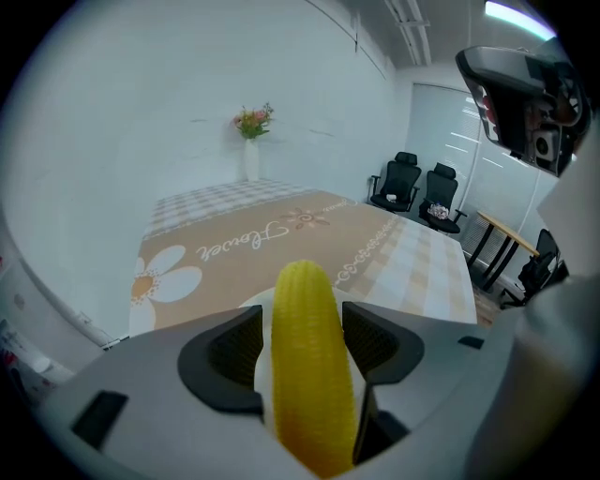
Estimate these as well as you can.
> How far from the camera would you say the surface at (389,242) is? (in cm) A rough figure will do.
25 cm
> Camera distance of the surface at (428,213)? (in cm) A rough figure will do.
128 cm
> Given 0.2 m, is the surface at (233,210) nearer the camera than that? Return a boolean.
false
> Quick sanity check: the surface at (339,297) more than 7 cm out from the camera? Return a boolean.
true
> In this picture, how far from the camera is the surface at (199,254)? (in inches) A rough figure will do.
8 in
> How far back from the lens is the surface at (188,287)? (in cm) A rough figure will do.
15 cm
